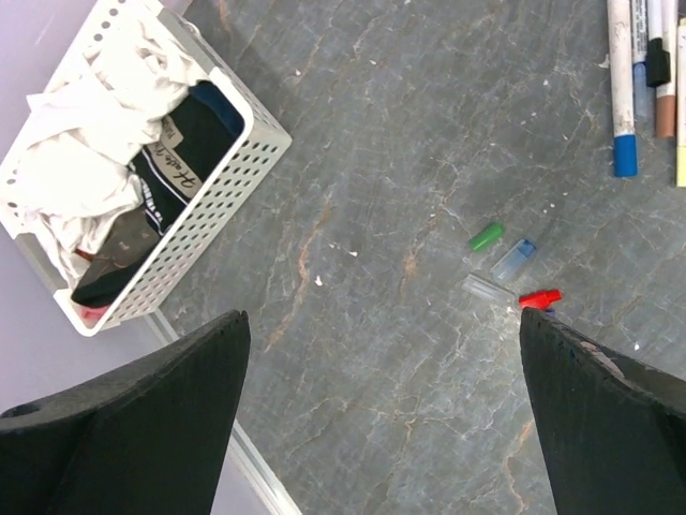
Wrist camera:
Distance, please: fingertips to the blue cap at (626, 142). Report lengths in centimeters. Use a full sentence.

The blue cap at (626, 142) sits 29 centimeters from the gripper's fingertips.

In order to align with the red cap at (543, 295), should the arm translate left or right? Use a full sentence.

The lateral correction needed for the red cap at (543, 295) is to the right.

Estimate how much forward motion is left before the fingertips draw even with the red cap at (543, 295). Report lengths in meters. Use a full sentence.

The forward distance from the fingertips along the tool axis to the red cap at (543, 295) is 0.14 meters.

